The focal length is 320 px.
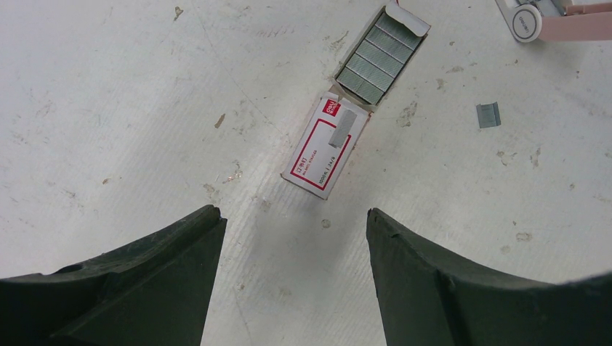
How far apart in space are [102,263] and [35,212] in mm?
218

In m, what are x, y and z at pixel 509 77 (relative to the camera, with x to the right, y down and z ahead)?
(0.154, -0.072, 0.237)

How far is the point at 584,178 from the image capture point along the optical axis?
23.1cm

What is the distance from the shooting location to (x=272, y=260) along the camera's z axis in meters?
0.229

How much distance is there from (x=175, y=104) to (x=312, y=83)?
0.346 feet

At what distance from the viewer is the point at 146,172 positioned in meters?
0.234

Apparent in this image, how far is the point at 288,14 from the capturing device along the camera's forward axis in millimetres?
242

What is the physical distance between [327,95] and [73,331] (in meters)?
0.188

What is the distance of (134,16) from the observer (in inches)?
9.57

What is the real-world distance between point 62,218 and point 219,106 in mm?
145

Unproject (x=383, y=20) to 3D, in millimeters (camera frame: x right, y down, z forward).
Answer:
(57, -112, 232)

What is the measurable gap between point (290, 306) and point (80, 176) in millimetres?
186

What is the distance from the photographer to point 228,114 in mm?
237

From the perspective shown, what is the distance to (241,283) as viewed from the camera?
0.747 ft

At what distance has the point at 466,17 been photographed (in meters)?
0.241

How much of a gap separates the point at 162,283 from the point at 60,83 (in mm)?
236

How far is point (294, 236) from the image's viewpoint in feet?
0.754

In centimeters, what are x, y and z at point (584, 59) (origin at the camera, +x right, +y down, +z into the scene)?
(20.9, -8.5, 23.7)
